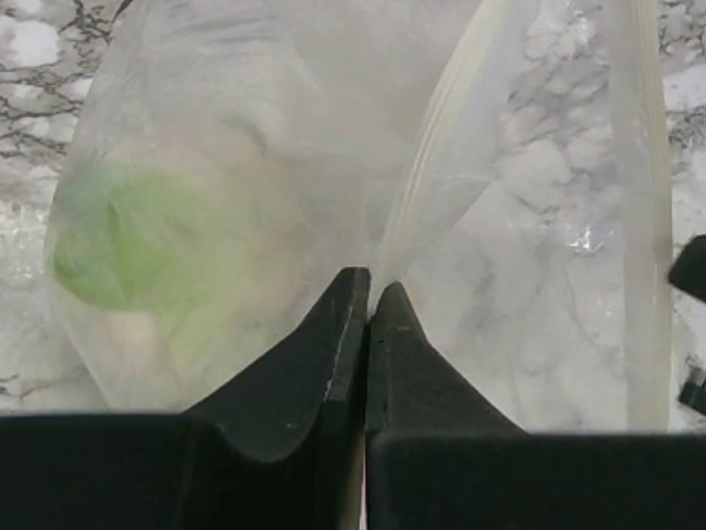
Find the depth of the surface at (154, 123). Answer in a sentence. -> It's 318 mm away.
The surface at (154, 123) is how far from the surface at (566, 123)? Tell me briefly. -> ~232 mm
what is distance of the surface at (38, 88) to the camera
Answer in a sentence. -> The camera is 334 mm from the surface at (38, 88).
Does the surface at (481, 415) sit beyond the 130 mm mark from the camera? Answer yes or no. -> no
